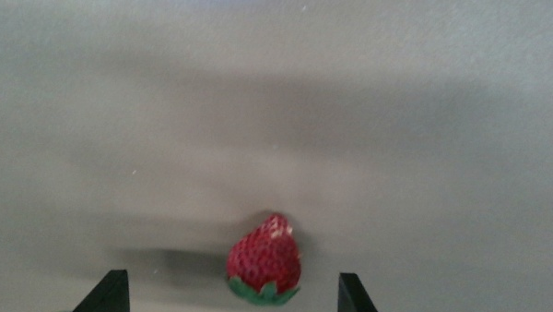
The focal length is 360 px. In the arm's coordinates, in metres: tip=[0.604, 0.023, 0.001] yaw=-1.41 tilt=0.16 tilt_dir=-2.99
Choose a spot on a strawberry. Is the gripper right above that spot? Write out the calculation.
Strawberry: pixel (263, 260)
Where the gripper would land: (236, 279)
Gap right in the picture ~ 0.011 m
Gap up in the picture ~ 0.019 m
Picture right, in the arm's axes = (cos(yaw), sin(yaw)) = (cos(-1.41), sin(-1.41)) = (0.160, -0.987)
Picture up, in the arm's axes = (-sin(yaw), cos(yaw)) = (0.987, 0.160)
Move = gap right * picture right + gap up * picture up = 0.011 * (0.160, -0.987) + 0.019 * (0.987, 0.160) = (0.021, -0.008) m
Goal = tip + move = (0.604, 0.023) + (0.021, -0.008) = (0.625, 0.015) m
Length of the move = sqrt(0.021**2 + (-0.008)**2) = 0.022 m
Lined up (within 0.02 m)? 0.022 >= 0.02, so no
